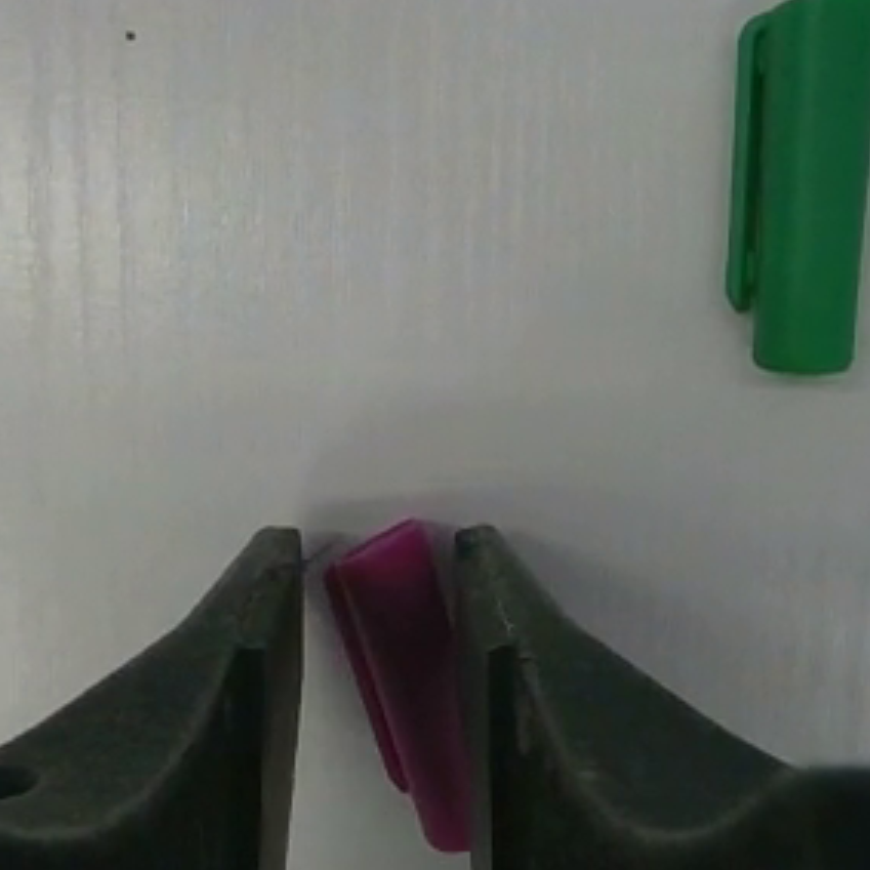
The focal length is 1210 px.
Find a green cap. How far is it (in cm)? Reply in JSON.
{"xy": [813, 179], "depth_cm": 12.8}
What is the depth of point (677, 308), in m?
0.14
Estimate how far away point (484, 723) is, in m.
0.12
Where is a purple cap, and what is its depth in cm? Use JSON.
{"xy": [401, 662], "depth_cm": 14.8}
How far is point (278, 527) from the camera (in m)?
0.15
